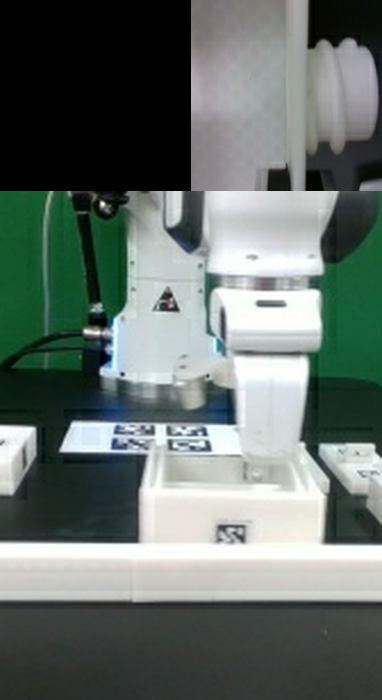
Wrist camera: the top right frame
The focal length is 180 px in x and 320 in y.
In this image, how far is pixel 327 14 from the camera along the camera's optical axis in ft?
0.308

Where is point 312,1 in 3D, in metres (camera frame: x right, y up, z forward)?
(0.013, 0.027, 0.093)

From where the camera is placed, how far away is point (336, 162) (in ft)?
0.368

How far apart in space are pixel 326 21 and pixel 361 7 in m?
0.019

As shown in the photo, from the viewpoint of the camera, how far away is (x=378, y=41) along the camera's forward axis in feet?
0.324

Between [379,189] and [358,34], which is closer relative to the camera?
[358,34]

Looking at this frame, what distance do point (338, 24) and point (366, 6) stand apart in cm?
1.5

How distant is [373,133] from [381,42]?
0.102 feet

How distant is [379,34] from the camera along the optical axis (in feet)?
0.322

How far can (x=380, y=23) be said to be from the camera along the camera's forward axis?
0.097 m

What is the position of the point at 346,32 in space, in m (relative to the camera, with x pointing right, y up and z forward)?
(0.032, 0.019, 0.096)

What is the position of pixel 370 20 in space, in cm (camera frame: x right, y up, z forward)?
(4.4, 2.2, 9.6)

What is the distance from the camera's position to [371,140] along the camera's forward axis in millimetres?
110

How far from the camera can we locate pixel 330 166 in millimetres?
113

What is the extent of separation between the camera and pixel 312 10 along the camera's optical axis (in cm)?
9.3

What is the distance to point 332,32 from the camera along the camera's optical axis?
96 mm

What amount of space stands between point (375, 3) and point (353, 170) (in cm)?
5.7

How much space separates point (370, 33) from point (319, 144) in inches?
1.76

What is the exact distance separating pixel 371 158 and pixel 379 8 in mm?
51
